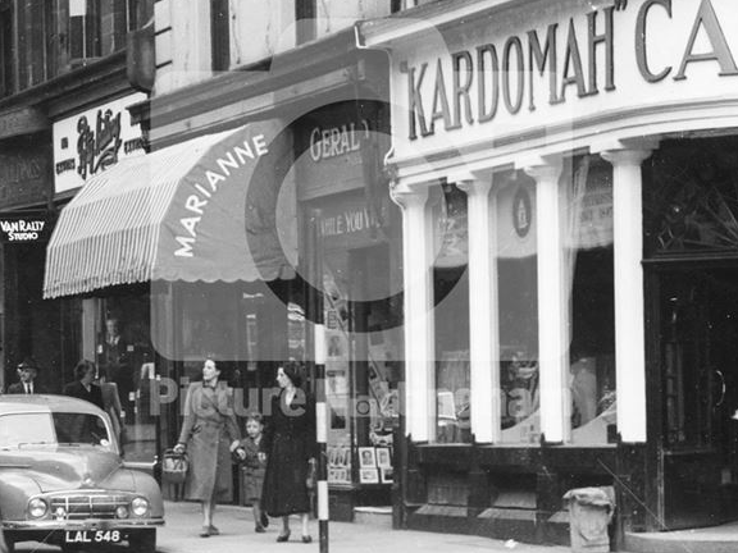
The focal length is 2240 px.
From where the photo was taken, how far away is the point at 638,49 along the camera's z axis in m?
19.5

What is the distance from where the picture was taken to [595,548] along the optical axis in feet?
65.4

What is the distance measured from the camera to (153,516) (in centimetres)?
2190

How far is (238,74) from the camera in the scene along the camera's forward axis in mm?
27709

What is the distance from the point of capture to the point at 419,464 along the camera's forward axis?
23712 mm

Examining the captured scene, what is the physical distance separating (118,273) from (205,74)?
3.16 meters

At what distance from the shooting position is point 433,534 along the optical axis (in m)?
23.0

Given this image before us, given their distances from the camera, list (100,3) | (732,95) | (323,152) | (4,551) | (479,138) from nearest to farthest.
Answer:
1. (4,551)
2. (732,95)
3. (479,138)
4. (323,152)
5. (100,3)

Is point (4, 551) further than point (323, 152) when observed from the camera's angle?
No

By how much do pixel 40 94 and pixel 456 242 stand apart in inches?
518

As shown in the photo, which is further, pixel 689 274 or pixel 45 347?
pixel 45 347

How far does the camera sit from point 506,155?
21.8 metres

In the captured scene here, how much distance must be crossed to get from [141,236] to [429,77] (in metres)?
5.72

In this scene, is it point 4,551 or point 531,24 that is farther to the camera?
point 531,24

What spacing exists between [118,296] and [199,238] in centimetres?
461

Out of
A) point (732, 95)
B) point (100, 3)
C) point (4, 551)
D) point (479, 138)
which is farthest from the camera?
point (100, 3)

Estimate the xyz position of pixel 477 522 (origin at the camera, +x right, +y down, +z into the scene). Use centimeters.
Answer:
(108, 245, 2233)

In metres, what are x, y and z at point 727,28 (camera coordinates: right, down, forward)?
(3.04, -2.11, 18.97)

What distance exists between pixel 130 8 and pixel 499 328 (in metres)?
12.0

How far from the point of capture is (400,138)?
24.0m

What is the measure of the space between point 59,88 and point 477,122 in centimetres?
1316

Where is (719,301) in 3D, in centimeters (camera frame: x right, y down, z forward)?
(325, 23, 2076)

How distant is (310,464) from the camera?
2308cm
